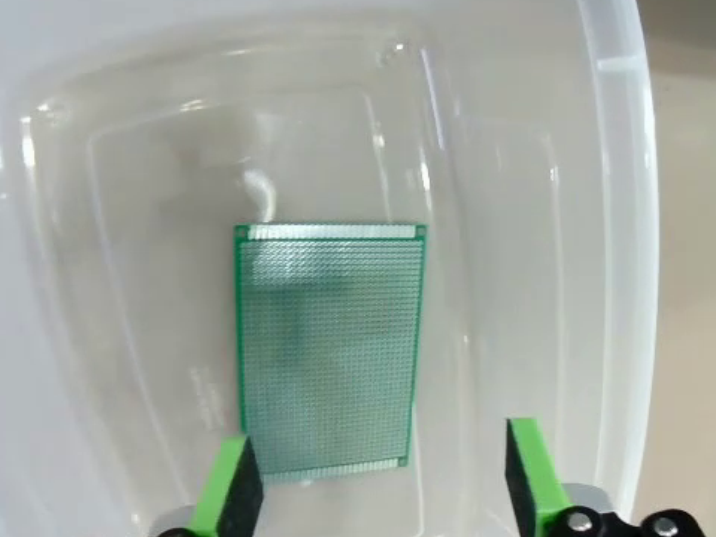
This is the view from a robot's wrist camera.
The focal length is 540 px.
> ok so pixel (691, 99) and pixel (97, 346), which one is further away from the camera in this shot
pixel (691, 99)
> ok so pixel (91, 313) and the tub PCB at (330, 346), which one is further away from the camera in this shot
the tub PCB at (330, 346)
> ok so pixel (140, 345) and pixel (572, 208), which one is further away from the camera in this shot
pixel (140, 345)
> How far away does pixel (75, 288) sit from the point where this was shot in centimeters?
19.7cm
